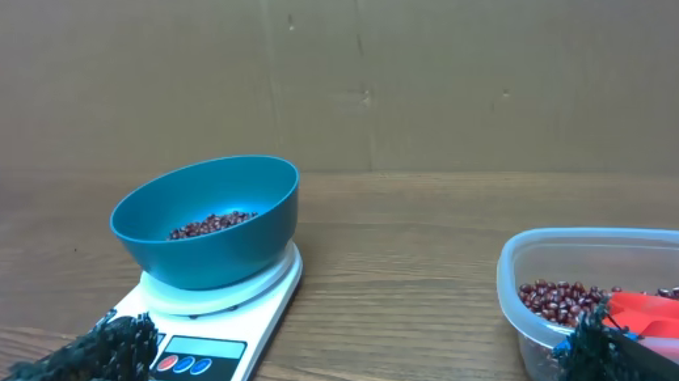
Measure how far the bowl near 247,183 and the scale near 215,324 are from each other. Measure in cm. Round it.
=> Looks like 17 centimetres.
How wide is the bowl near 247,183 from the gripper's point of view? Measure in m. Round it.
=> Close to 0.14 metres.
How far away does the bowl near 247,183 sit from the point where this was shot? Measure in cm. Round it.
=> The camera is 46 centimetres from the bowl near 247,183.
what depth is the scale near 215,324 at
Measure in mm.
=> 344 millimetres or so.
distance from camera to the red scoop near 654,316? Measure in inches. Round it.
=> 10 inches, roughly.
